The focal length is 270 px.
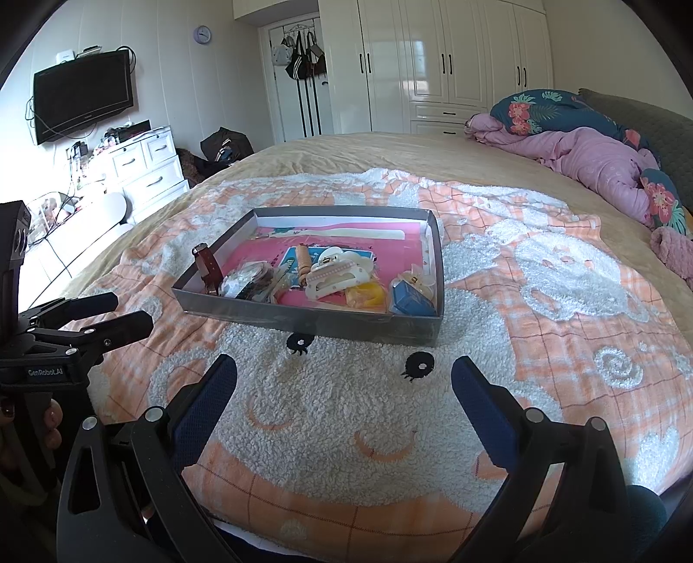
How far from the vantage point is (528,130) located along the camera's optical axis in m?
0.885

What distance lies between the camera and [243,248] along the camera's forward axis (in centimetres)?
40.2

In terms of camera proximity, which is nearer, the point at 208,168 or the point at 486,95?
the point at 208,168

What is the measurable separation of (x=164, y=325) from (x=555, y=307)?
0.473 metres

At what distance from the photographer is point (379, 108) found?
7.310 ft

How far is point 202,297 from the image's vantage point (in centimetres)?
26.0

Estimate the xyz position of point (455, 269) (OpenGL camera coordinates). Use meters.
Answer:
(0.139, 0.020, -0.313)

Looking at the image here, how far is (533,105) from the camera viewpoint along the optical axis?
0.781m

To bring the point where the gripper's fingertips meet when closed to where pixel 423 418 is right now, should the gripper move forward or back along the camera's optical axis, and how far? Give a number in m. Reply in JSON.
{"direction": "forward", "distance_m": 0.041}

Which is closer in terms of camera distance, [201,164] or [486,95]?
[201,164]

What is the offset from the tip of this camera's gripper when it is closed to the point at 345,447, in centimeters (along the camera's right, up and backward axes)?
(0.0, -7.5, -3.1)

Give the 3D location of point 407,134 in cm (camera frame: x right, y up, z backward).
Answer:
(39.4, 94.1, -143.8)

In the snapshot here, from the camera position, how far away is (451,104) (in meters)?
2.005

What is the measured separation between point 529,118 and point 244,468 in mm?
1473

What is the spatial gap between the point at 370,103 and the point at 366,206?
2488mm

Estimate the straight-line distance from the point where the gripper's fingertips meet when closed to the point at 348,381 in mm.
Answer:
88

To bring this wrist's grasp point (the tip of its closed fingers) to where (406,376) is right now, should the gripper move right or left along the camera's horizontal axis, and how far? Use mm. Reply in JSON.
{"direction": "right", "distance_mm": 51}

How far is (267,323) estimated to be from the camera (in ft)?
0.858

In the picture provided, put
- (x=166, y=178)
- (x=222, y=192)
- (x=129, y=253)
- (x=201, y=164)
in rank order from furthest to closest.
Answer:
1. (x=201, y=164)
2. (x=166, y=178)
3. (x=222, y=192)
4. (x=129, y=253)

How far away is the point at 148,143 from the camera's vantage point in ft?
3.641

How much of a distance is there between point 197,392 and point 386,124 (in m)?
2.837

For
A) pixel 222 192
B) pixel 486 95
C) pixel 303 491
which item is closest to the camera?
pixel 303 491

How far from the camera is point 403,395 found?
18.7cm

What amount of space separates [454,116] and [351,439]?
9.272 feet

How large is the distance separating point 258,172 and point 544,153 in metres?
1.272

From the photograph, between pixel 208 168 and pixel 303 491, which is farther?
pixel 208 168

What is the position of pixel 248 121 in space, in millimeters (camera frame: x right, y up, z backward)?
(-1106, 1896, -2524)
